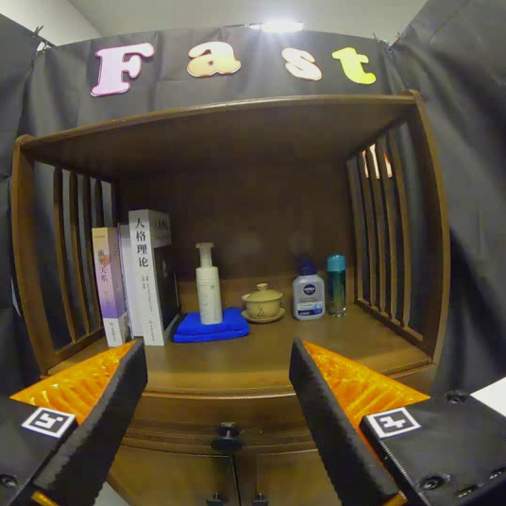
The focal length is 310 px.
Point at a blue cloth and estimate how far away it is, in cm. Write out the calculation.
Pixel: (194, 331)
Edges: (175, 329), (247, 321)
Apparent span = sqrt((247 - 175)**2 + (329 - 321)**2) = 72 px
Actual span ~ 12.9 cm
Distance from the camera = focal length * actual span / apparent span = 310 * 12.9 / 72 = 55.5 cm
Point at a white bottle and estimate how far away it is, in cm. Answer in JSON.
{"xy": [207, 273], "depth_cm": 57.5}
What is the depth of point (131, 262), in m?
0.514
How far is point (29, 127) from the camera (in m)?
0.979
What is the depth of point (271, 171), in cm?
67.5
